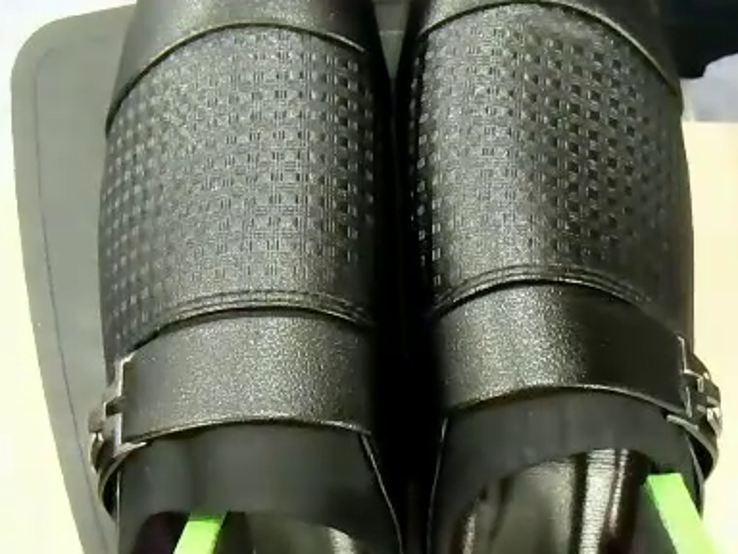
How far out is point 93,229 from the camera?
216mm

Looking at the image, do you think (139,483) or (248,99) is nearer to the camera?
(139,483)

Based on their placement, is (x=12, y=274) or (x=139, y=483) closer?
(x=139, y=483)

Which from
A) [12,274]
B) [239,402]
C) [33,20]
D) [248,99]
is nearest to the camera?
[239,402]

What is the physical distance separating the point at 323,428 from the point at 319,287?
1.09 inches

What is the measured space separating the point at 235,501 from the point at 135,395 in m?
0.031

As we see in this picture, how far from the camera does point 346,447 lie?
0.121 metres

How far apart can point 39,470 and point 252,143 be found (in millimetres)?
249

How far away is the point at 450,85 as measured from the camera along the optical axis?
156mm

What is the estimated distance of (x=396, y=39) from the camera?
208mm

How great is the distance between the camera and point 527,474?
0.123 meters

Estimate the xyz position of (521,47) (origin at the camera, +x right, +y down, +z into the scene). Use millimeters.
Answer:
(34, -53, 151)

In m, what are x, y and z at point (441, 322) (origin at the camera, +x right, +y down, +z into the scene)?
(0.015, 0.009, 0.142)

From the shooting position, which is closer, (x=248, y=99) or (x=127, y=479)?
(x=127, y=479)

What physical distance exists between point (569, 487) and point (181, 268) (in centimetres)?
8.6

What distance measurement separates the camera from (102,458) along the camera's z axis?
133 mm

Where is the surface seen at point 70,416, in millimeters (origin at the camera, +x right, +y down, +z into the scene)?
(-105, 47, 225)

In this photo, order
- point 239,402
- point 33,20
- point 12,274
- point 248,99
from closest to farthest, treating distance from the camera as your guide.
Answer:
1. point 239,402
2. point 248,99
3. point 12,274
4. point 33,20

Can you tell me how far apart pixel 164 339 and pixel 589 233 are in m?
0.088

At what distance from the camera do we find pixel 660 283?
0.466 feet

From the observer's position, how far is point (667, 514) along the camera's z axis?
0.107 m

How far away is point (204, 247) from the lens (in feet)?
0.448

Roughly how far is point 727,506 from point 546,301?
241 millimetres
